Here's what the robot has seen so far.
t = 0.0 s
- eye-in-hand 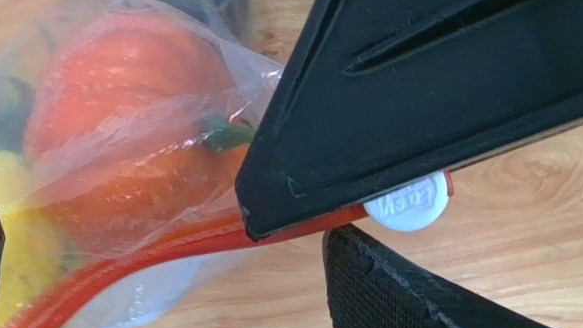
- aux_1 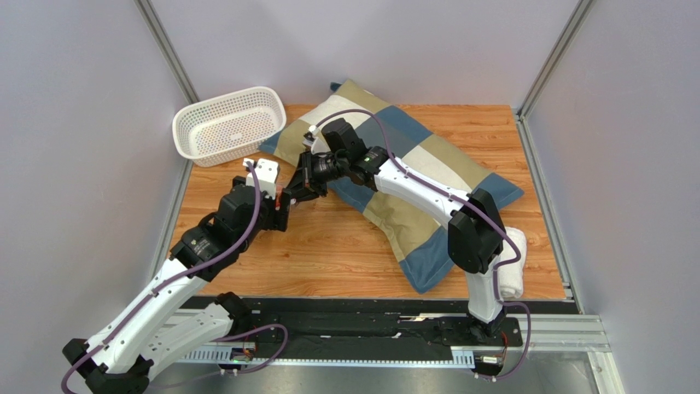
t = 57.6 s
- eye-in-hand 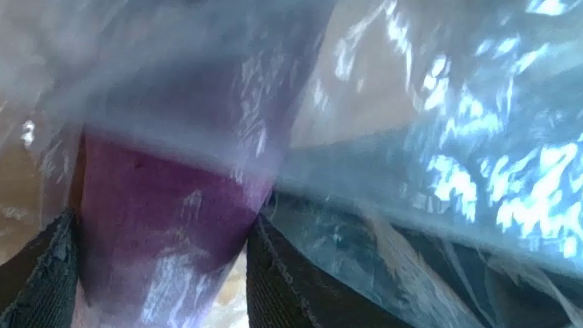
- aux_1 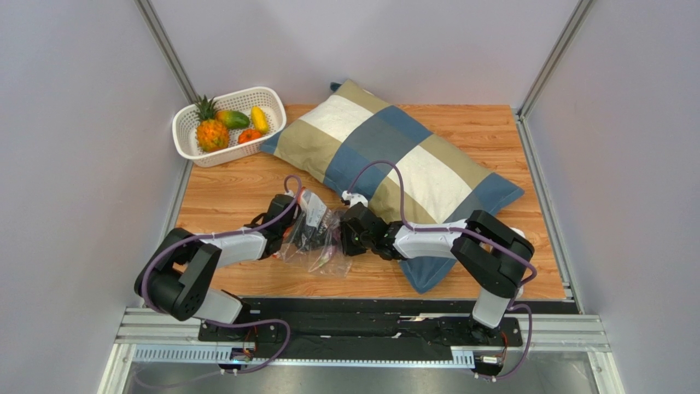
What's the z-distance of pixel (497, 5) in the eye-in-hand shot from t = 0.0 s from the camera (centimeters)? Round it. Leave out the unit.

11

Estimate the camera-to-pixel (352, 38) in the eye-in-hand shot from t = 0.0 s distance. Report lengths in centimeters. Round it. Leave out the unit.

13

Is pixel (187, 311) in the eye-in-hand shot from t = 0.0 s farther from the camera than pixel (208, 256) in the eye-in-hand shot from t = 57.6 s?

Yes

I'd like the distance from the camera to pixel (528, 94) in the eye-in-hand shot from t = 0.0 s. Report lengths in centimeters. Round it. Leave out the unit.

11

